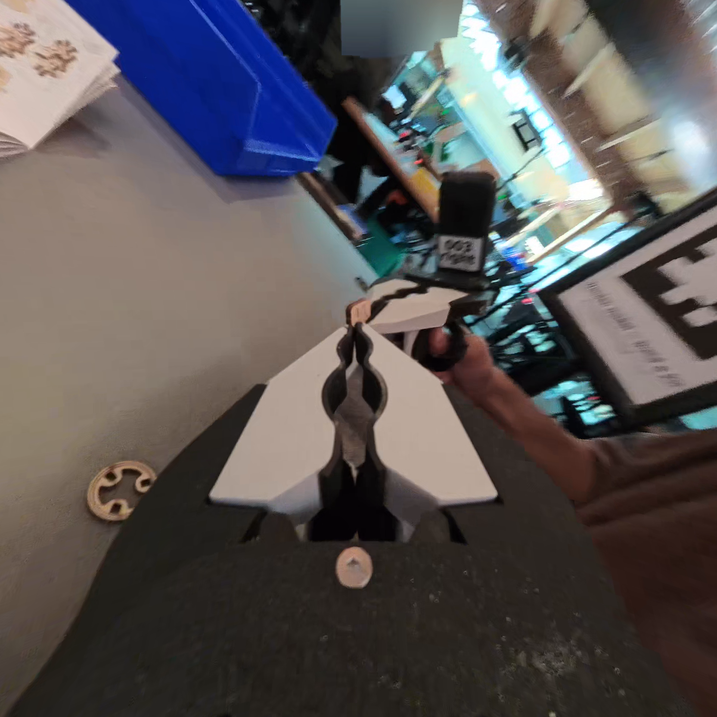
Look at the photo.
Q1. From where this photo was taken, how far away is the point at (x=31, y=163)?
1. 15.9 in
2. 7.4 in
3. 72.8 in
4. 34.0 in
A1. 2

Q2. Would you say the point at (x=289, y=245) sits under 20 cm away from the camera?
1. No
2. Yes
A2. 1

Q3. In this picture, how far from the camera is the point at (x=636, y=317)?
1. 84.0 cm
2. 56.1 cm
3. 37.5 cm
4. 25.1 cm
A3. 3

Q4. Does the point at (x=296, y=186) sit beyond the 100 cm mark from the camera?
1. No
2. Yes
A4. 1

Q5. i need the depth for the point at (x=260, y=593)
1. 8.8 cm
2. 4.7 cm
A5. 2

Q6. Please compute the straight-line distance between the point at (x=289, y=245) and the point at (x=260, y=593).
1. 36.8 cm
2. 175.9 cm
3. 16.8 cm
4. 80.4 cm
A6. 1

